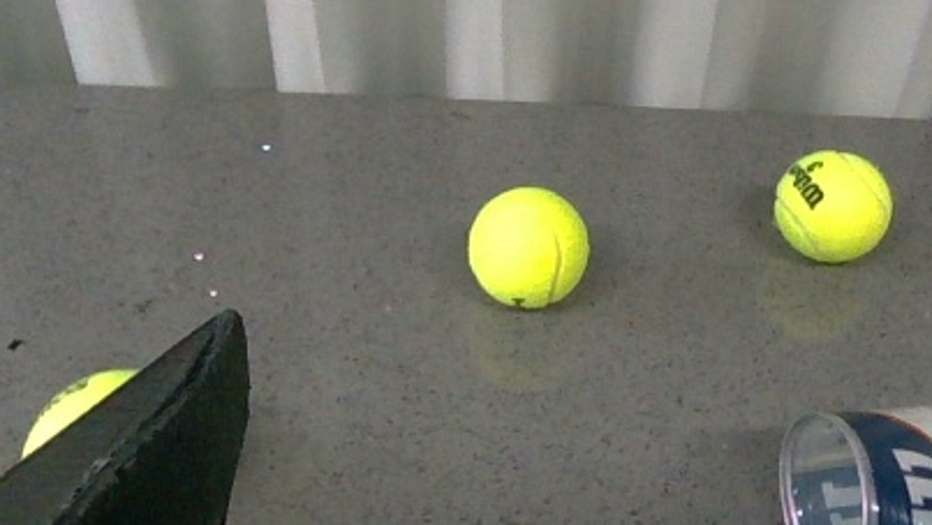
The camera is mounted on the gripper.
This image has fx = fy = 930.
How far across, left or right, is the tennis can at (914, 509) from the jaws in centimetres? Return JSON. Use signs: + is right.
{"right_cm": 11.9}
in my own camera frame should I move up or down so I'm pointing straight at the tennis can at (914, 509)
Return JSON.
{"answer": "down"}
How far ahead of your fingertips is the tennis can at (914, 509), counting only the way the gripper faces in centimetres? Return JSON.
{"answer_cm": 12.9}
